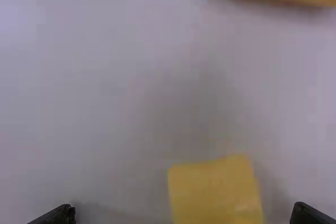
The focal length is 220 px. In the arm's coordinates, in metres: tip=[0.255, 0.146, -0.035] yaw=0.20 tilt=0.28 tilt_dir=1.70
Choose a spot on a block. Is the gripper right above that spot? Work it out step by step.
Block: pixel (218, 206)
Where the gripper would land: (183, 216)
Error right in the picture: about 0.012 m
Error up in the picture: about 0.014 m
Picture right, in the arm's axes = (cos(yaw), sin(yaw)) = (cos(0.20), sin(0.20)) = (0.980, 0.199)
Picture up, in the arm's axes = (-sin(yaw), cos(yaw)) = (-0.199, 0.980)
Move = error right * picture right + error up * picture up = 0.012 * (0.980, 0.199) + 0.014 * (-0.199, 0.980) = (0.009, 0.016) m
Target = tip + move = (0.255, 0.146) + (0.009, 0.016) = (0.264, 0.162) m
Distance to move = sqrt(0.009^2 + 0.016^2) = 0.018 m
Lined up (within 0.02 m)? 0.018 < 0.02, so yes
